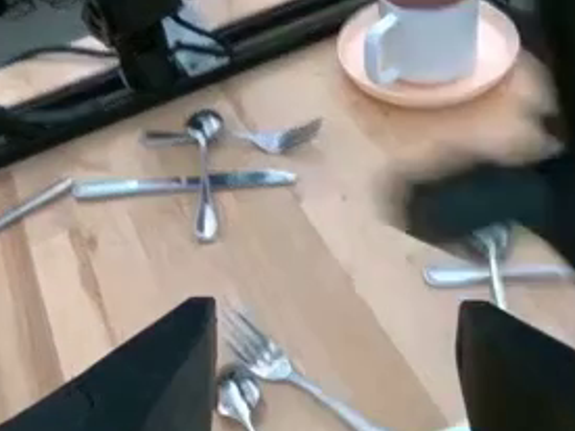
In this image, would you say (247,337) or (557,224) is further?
(247,337)

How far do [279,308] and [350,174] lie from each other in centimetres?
15.4

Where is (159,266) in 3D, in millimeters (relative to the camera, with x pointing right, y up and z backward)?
(-110, -44, -580)

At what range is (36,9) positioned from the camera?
102.18 inches

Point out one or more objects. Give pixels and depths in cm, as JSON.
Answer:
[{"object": "white cup", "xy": [429, 17], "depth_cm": 62.3}]

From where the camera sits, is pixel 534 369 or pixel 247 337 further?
pixel 247 337

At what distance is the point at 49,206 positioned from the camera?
0.651 m

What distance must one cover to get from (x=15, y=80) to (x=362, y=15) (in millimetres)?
410

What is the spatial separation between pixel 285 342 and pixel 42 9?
2.452 meters

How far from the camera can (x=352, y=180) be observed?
618 mm

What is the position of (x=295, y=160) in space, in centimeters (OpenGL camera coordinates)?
(0.7, 5.3, -64.7)

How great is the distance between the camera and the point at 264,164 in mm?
647

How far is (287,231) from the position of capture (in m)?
0.588

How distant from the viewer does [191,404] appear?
0.085m

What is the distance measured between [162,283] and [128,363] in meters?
0.499

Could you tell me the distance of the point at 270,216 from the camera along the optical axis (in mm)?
602

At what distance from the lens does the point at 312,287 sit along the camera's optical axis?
1.790 ft

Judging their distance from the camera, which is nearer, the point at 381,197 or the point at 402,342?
the point at 402,342
